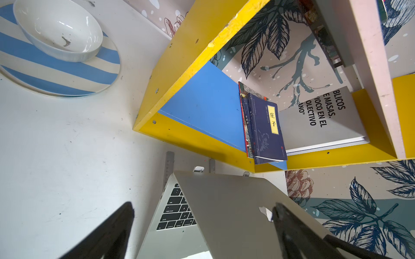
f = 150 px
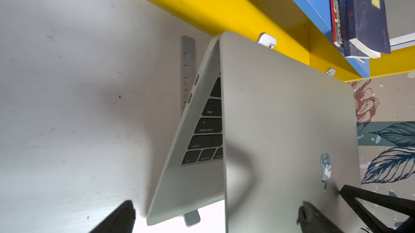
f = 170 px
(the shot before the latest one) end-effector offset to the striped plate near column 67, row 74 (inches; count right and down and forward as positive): [-11.4, -1.7, 10.1]
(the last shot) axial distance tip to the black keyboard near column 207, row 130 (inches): 3.0
